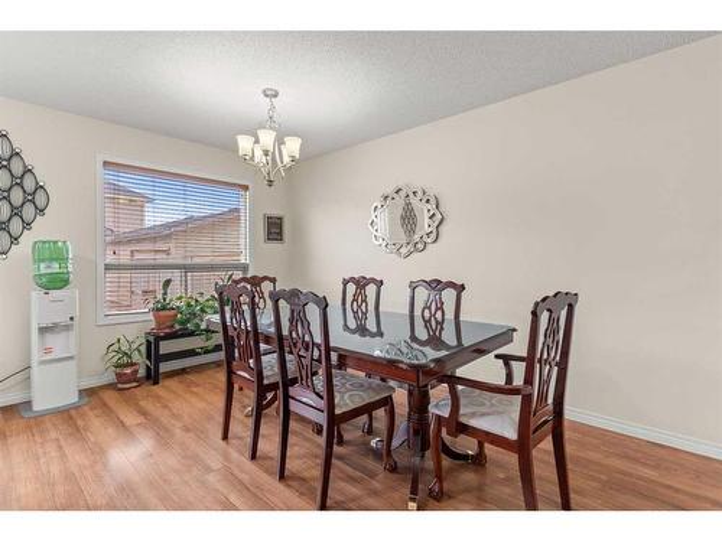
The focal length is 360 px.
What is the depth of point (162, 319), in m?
3.549
